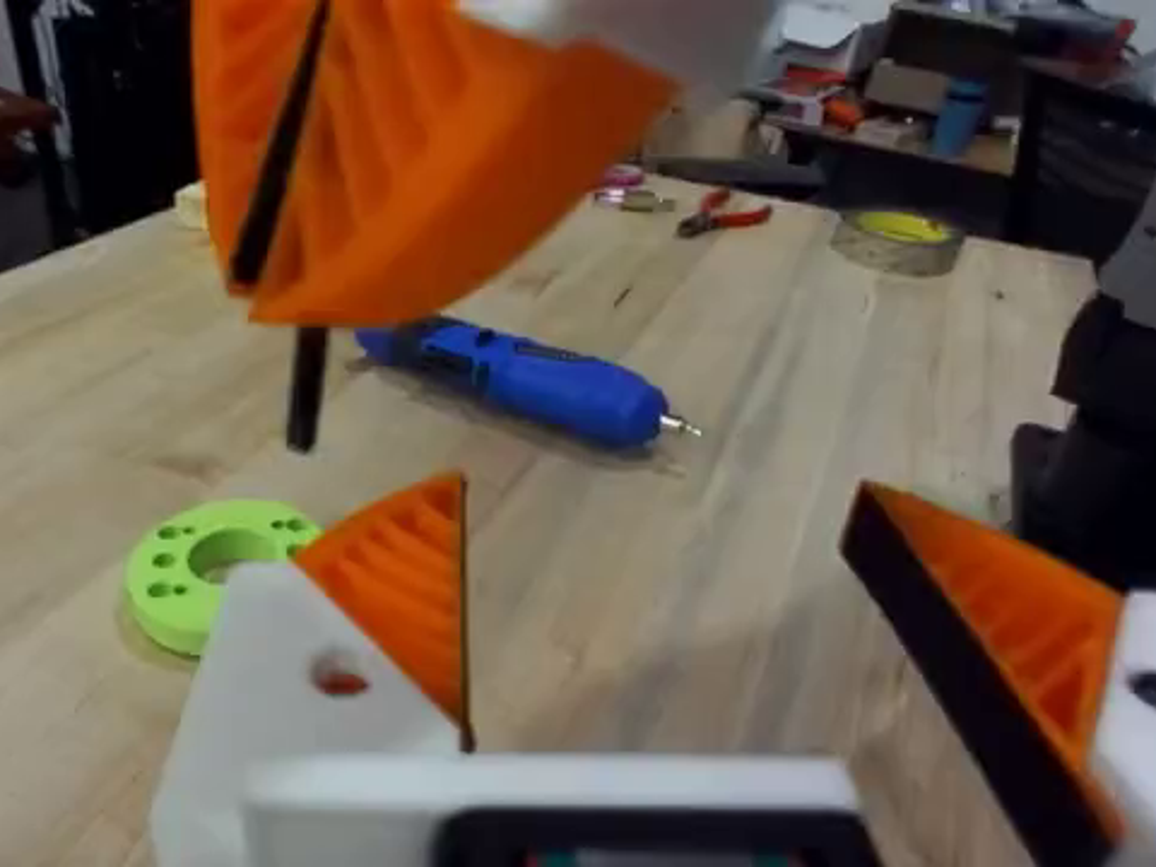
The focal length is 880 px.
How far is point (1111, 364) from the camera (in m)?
0.380
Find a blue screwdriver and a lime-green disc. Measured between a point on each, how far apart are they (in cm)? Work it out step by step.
Blue screwdriver: at (574, 393), depth: about 49.8 cm
Lime-green disc: at (232, 531), depth: about 40.6 cm
Difference in the image plane: about 18.4 cm
Depth difference = 49.8 - 40.6 = 9.2 cm
Total distance = sqrt(difference in the image plane^2 + depth difference^2) = sqrt(18.4^2 + 9.2^2) = 20.6 cm
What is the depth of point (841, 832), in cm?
10.7
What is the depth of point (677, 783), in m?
0.104
